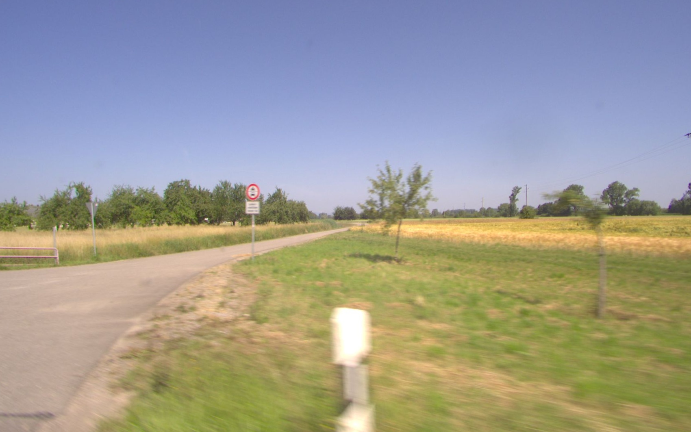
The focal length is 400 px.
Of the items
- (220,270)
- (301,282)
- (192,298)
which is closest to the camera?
(192,298)

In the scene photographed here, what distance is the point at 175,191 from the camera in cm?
7352

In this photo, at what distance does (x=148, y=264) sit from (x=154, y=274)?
165 inches

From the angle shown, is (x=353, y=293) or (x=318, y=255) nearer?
(x=353, y=293)

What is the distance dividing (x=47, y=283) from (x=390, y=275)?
10186mm

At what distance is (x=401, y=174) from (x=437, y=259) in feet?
18.7

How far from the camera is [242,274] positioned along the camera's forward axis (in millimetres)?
12251

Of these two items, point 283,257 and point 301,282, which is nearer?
point 301,282

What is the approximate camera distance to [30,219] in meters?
56.7

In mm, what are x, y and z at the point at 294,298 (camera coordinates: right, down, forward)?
(-1096, 1711, 8622)

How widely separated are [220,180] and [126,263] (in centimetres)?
6076

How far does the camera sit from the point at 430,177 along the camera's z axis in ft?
57.2

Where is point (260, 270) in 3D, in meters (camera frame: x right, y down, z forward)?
(-2.66, 1.65, 12.50)

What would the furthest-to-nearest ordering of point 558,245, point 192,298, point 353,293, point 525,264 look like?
point 558,245 → point 525,264 → point 353,293 → point 192,298

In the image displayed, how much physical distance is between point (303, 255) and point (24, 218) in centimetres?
5617

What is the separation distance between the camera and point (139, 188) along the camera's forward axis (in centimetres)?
7177

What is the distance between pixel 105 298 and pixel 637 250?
22.1m

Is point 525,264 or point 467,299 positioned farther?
point 525,264

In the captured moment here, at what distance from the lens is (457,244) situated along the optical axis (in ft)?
93.5

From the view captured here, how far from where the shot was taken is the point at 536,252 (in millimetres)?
22045

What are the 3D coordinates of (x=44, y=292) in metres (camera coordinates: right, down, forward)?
(-7.09, 1.73, 9.37)

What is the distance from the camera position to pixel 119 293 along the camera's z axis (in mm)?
8982

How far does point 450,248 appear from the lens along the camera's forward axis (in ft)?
85.1
